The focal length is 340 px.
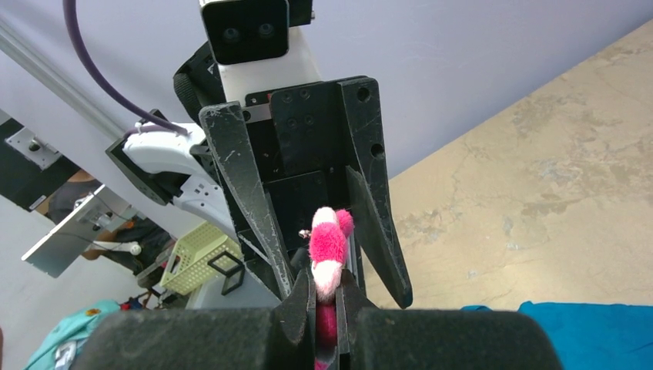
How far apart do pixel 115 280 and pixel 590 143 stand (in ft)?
9.623

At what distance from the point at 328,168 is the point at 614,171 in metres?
0.466

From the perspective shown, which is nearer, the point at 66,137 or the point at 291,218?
the point at 291,218

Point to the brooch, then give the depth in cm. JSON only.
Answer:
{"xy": [327, 247], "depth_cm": 12.7}

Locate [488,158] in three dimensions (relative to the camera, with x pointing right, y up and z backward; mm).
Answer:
(298, 59, -635)

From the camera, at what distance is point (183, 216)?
1102 mm

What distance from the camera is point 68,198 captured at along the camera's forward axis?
3.905ft

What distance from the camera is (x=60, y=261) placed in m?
1.186

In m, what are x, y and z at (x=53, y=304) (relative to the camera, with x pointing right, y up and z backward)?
(-1.874, -0.775, -2.217)

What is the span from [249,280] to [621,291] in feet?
2.439

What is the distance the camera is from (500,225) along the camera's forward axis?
517 mm

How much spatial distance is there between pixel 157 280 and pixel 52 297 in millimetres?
1134

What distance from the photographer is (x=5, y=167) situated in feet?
3.336

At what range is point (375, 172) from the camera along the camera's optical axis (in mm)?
181

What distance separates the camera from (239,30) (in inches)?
6.84

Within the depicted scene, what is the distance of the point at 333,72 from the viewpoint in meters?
0.692

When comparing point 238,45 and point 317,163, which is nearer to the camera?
point 238,45
